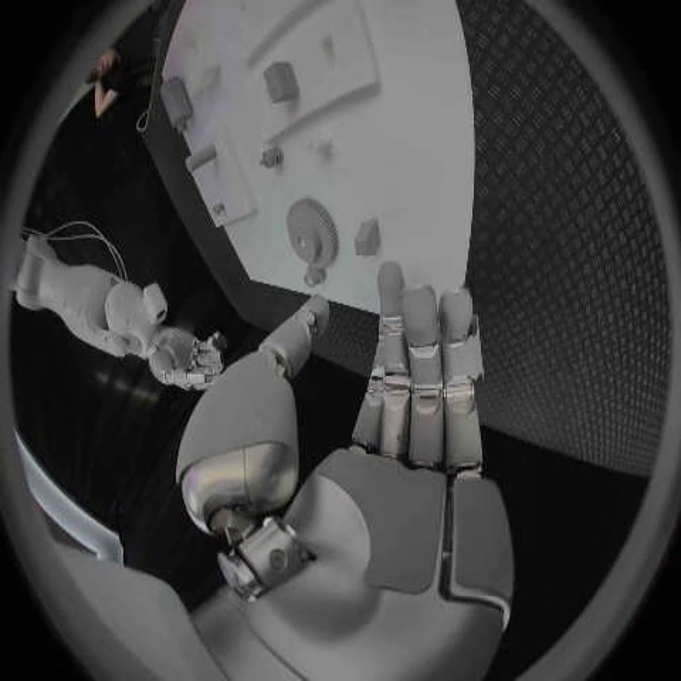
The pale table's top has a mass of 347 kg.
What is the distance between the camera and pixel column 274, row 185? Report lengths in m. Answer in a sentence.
From where the picture was taken, pixel column 274, row 185 is about 0.173 metres away.
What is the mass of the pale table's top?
347 kg
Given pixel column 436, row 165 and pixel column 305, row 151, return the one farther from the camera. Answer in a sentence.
Of pixel column 436, row 165 and pixel column 305, row 151, the one farther from the camera is pixel column 305, row 151.
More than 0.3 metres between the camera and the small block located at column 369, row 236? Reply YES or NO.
NO.
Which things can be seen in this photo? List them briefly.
Robotic hand, another robot arm, table, gear, small blocks, trays, textured wall, part of a person
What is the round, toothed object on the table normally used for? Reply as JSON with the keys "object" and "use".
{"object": "gear", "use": "transmitting rotation and torque between moving machine parts"}
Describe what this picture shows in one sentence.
A wide-angle, mostly grey view shows a robotic hand reaching towards a pale table that holds several parts, with another robot arm off to the left.
